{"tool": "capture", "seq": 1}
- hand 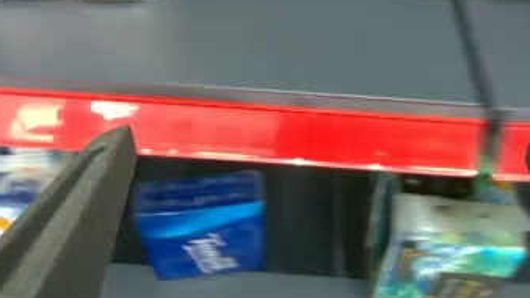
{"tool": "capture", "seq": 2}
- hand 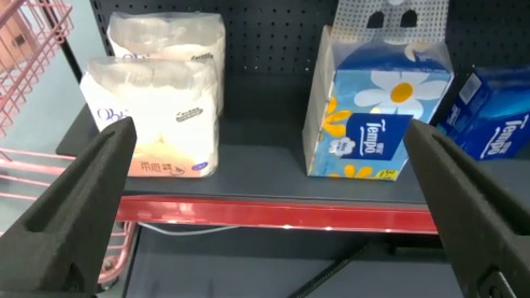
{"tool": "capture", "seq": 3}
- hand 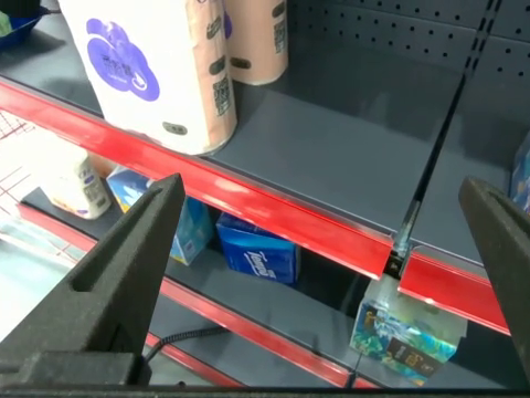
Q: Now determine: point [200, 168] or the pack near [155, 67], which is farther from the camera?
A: Point [200, 168].
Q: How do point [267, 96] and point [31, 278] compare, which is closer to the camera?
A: Point [267, 96].
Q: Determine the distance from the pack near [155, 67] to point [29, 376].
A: 11.6 inches.
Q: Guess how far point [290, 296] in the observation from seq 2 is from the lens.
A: 31.8 inches.
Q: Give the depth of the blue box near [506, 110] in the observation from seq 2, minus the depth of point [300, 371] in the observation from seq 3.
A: -19.6 inches.
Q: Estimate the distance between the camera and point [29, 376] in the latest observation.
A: 2.5 inches.
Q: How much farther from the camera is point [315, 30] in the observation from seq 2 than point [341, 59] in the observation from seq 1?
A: 10.2 inches.
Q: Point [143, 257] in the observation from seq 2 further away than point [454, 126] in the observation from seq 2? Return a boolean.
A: True
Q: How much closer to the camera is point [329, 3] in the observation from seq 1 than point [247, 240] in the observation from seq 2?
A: 19.1 inches.
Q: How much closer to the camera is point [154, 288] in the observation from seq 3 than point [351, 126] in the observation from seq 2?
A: 13.7 inches.
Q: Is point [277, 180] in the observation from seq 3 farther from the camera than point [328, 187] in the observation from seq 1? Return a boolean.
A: False
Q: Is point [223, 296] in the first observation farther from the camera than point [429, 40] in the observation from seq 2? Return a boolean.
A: True
